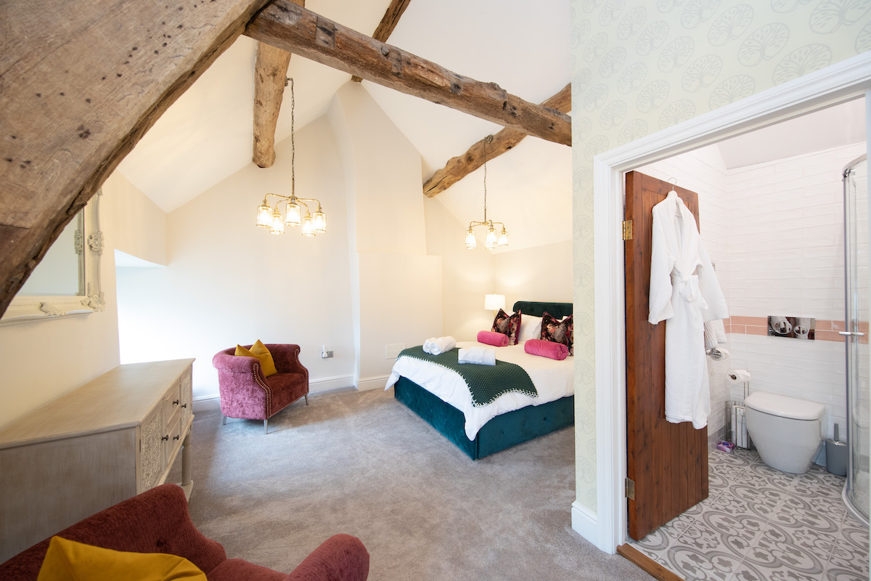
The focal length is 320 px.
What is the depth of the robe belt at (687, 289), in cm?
166.1
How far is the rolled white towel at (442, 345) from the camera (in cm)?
335.0
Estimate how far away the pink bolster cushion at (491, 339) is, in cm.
403.5
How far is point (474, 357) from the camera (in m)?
2.895
